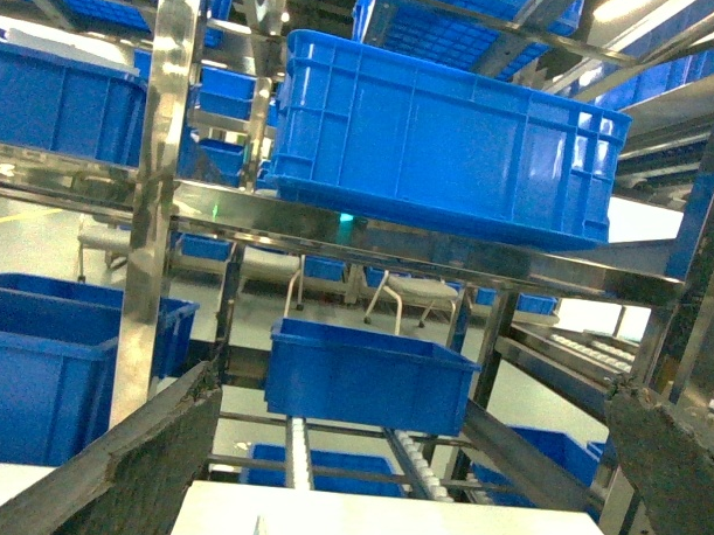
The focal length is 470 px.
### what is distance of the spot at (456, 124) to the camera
524 millimetres

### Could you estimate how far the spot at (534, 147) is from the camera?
540 millimetres

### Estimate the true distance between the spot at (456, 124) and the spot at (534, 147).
99 millimetres

